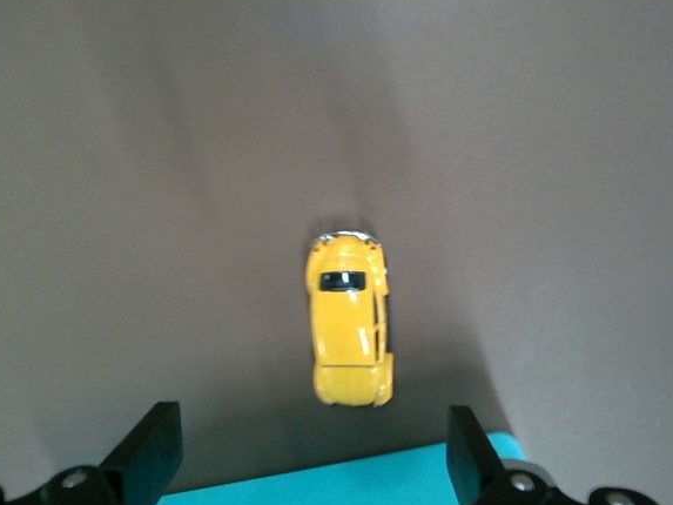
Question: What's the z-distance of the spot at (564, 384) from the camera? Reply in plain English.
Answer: The camera is separated from the spot at (564, 384) by 10.7 in.

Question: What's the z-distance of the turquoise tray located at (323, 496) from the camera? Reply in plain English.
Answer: The camera is separated from the turquoise tray located at (323, 496) by 10.8 in.

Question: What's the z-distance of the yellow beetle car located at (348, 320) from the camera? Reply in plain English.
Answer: The camera is separated from the yellow beetle car located at (348, 320) by 9.8 in.

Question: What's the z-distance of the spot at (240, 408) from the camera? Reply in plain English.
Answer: The camera is separated from the spot at (240, 408) by 12.3 in.

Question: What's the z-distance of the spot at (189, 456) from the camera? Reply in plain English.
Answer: The camera is separated from the spot at (189, 456) by 12.9 in.

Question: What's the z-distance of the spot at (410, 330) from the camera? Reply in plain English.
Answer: The camera is separated from the spot at (410, 330) by 11.0 in.

